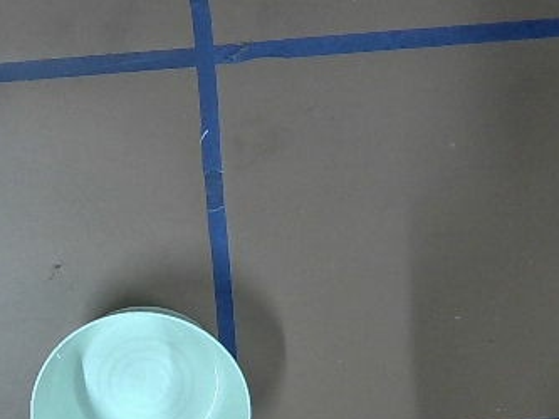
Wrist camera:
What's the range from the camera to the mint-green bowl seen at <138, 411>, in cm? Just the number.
45.2
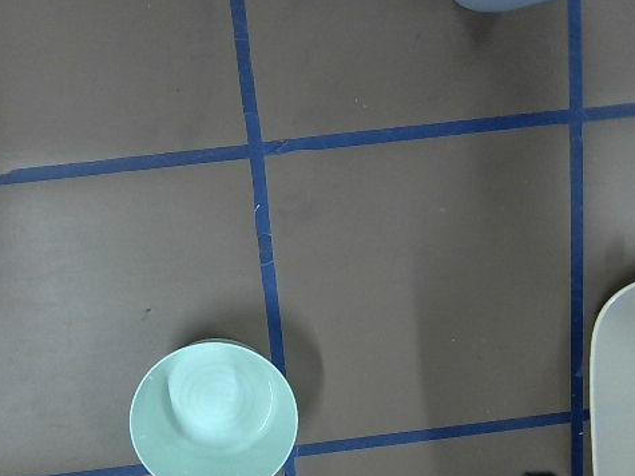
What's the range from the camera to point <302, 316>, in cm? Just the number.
46.8
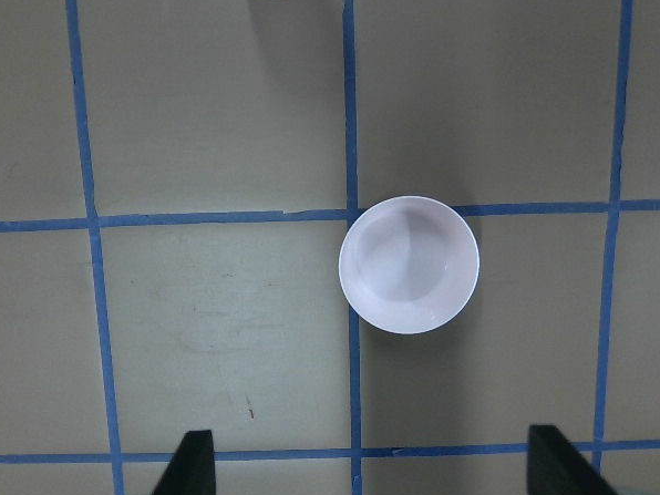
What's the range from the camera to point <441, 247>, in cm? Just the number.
47.2
